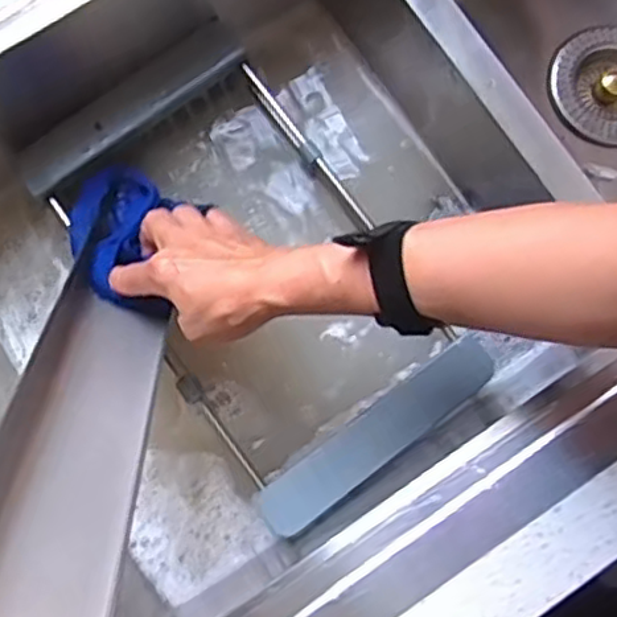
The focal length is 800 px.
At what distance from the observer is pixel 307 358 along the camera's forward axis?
24.37 inches

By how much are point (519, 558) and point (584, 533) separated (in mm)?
39

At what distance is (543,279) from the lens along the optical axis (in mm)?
369

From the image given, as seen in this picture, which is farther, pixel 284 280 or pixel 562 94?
pixel 562 94

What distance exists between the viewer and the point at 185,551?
23.93 inches

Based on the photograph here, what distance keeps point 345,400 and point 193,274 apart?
0.611 feet

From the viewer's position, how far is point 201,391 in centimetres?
61.5

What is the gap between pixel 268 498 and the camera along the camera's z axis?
0.600 m

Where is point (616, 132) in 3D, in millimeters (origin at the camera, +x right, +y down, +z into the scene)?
(267, -153, 678)

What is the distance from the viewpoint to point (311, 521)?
0.602 m

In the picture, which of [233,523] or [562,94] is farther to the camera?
[562,94]

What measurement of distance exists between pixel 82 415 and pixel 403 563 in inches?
14.28

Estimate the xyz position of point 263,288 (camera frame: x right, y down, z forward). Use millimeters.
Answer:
(-26, -12, 467)

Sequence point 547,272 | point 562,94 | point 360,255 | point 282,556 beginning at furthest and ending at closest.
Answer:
point 562,94 → point 282,556 → point 360,255 → point 547,272

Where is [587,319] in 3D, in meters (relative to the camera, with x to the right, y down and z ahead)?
(0.128, 0.005, 0.363)

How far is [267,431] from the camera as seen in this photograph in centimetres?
61.6

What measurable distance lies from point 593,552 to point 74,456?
11.27 inches

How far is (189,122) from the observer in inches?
25.25

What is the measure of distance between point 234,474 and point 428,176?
27.8 cm

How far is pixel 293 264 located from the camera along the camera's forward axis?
0.456 m

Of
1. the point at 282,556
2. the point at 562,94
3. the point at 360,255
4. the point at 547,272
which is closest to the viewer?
the point at 547,272

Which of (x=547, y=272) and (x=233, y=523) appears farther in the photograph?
(x=233, y=523)

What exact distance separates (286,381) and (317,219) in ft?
0.425
